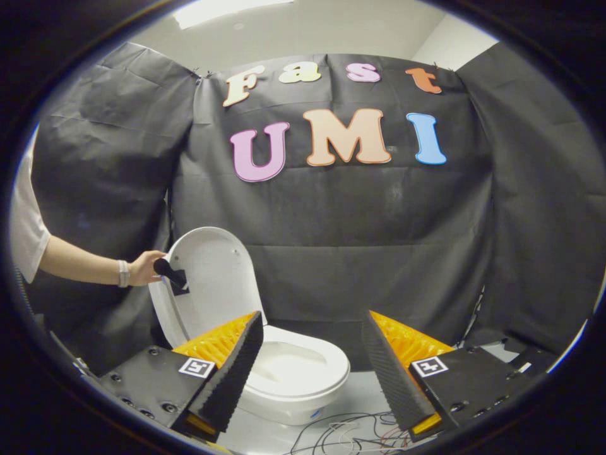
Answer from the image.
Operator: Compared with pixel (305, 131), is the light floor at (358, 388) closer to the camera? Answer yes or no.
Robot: Yes.
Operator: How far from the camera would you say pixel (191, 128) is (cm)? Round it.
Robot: 91 centimeters.
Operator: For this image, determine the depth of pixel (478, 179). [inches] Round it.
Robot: 25 inches.
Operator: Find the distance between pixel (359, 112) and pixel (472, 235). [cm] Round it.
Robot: 75 centimeters.
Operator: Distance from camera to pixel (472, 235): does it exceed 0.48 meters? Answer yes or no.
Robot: Yes.
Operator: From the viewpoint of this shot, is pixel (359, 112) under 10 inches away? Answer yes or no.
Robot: No.
